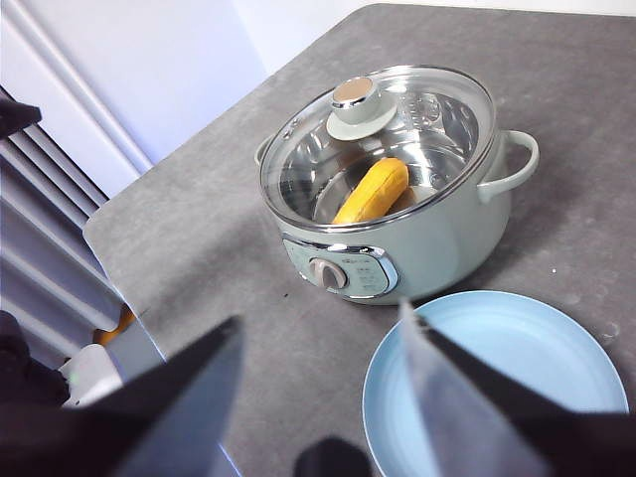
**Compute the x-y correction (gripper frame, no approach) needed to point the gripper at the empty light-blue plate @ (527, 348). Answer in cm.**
Go 17.4 cm right and 15.8 cm down.

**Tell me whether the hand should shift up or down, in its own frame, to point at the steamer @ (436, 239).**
For pointing at the steamer @ (436, 239), the required vertical shift in the gripper's own frame is down.

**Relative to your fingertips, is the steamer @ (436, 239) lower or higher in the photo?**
The steamer @ (436, 239) is higher in the photo.

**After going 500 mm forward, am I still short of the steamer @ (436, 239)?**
No.

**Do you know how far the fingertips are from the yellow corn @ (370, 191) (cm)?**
Distance is 35.3 cm.

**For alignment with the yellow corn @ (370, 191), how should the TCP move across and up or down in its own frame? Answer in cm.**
The gripper should go 4.8 cm right and 5.4 cm down.

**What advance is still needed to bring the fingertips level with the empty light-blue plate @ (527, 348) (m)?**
0.211 m in the pointing direction.

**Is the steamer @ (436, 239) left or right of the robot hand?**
From what I can see, right.

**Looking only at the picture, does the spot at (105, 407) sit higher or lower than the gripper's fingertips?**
In the picture, the spot at (105, 407) appears lower than the gripper's fingertips.

